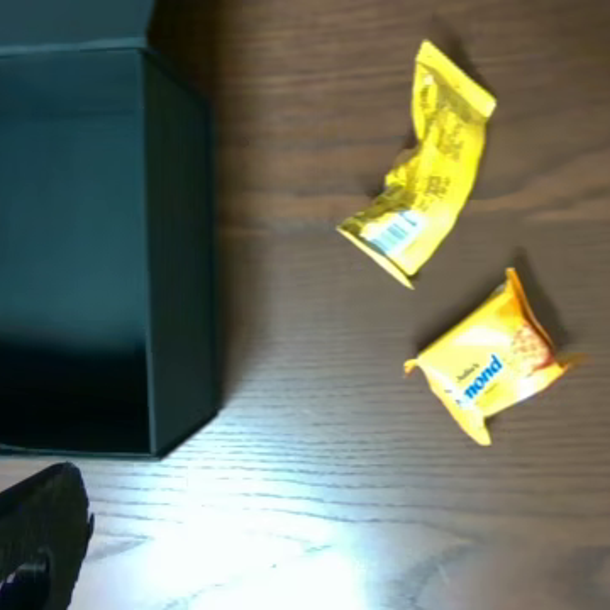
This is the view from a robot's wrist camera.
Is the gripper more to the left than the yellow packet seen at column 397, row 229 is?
yes
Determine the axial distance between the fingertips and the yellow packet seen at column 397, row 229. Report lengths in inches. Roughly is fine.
~7 in
